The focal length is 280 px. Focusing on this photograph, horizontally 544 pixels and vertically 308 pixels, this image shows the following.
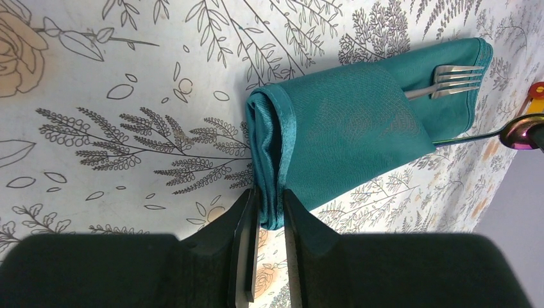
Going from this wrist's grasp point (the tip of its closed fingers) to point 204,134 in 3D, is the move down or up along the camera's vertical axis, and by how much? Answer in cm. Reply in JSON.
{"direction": "up", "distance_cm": 2.9}

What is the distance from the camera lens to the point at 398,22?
17.7 centimetres

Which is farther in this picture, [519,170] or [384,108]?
[519,170]

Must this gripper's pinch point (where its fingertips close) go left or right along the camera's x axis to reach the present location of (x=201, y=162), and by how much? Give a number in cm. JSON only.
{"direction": "left", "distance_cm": 3.1}

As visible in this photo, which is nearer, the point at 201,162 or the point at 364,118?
the point at 201,162

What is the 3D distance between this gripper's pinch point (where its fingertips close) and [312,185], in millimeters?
26

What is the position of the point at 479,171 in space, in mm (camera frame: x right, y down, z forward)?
(350, 25, 463)

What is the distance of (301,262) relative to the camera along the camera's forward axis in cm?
6.2

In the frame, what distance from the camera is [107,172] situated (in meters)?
0.102

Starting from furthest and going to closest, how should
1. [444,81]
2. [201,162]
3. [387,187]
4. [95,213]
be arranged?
[387,187]
[444,81]
[201,162]
[95,213]

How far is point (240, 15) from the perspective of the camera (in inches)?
4.39

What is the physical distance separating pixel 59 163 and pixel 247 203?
0.223ft

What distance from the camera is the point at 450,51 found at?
213 mm

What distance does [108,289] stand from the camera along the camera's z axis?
30 millimetres

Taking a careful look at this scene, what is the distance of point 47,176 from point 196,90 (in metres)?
0.060

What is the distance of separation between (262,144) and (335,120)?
4.6 centimetres

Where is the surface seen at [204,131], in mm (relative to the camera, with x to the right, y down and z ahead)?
(-30, -11, 121)

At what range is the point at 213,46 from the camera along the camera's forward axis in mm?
109

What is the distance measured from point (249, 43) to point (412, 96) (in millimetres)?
133

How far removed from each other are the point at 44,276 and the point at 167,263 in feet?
0.043

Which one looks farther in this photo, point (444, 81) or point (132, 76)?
point (444, 81)

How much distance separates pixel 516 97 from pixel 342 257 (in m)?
0.552

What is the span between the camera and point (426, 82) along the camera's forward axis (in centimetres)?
21.1

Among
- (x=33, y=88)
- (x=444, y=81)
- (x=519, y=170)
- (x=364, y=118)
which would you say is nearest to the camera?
(x=33, y=88)

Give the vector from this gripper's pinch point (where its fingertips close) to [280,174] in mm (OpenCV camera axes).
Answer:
(5, -11, -18)

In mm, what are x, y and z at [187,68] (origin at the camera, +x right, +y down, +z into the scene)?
(-33, -34, 106)

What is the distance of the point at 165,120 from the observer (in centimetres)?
10.8
